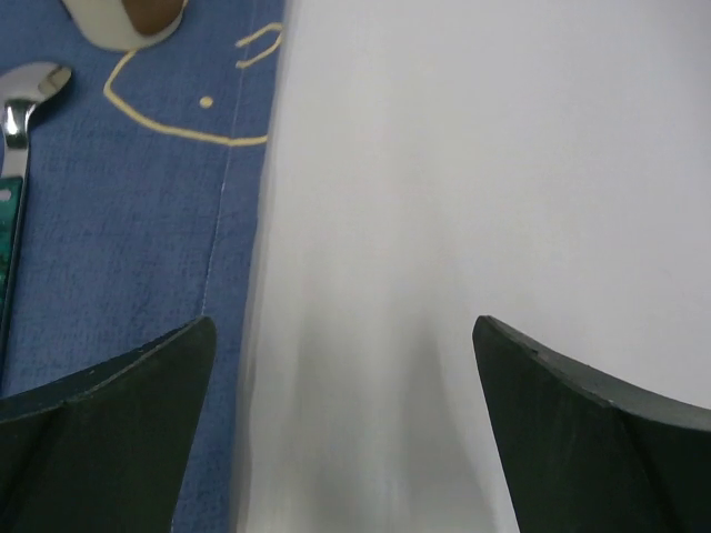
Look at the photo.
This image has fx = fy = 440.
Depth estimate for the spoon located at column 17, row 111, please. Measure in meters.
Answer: 0.225
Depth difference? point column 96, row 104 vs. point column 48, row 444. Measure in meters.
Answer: 0.172
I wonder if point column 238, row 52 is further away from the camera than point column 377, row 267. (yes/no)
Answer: Yes
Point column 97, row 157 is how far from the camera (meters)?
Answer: 0.224
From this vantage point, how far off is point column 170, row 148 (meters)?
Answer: 0.229
